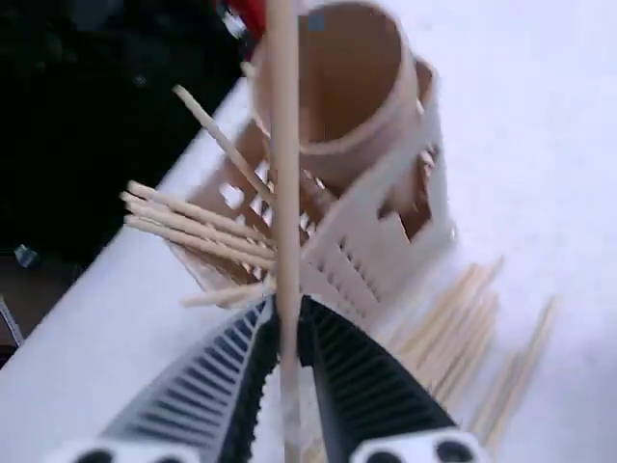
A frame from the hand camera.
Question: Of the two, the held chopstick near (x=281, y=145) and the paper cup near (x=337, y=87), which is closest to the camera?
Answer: held chopstick

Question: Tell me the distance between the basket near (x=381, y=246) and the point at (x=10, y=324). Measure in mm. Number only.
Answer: 1129

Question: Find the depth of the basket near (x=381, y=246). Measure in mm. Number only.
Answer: 256

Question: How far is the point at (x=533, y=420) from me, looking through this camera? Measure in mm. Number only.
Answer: 266

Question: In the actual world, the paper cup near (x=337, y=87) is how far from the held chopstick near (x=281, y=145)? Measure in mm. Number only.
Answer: 142

